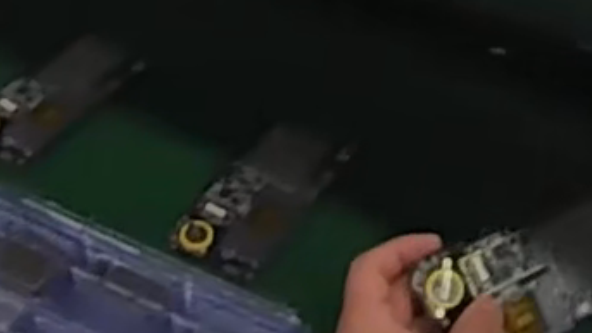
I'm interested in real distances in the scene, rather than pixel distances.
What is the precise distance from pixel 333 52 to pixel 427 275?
0.384 meters

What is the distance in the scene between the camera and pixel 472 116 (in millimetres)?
937

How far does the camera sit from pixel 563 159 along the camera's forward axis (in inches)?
36.61

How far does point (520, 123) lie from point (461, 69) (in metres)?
0.065

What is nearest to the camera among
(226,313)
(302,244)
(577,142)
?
(226,313)

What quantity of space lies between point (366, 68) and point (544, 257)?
0.363m

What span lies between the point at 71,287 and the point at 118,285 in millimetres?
25

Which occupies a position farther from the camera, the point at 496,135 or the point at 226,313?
the point at 496,135

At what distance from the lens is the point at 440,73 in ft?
3.077

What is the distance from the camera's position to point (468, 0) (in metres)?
0.964

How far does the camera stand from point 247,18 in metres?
0.928

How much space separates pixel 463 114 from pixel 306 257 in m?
0.284

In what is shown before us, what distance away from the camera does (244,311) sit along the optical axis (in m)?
0.583

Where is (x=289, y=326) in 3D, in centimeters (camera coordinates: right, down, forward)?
(-0.3, 8.1, 57.5)

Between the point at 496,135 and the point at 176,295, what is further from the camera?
the point at 496,135

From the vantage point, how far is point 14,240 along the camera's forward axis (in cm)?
62.5

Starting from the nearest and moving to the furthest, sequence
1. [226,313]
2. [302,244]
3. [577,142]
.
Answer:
1. [226,313]
2. [302,244]
3. [577,142]

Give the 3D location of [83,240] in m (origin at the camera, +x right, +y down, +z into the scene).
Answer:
(-0.116, 0.040, 0.618)

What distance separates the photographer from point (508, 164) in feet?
3.074

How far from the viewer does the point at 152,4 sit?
2.928ft

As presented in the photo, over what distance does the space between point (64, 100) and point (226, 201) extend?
146mm

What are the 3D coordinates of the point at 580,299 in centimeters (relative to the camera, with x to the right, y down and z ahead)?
(15.1, 7.1, 60.7)

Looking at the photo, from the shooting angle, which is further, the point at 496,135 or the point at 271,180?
the point at 496,135
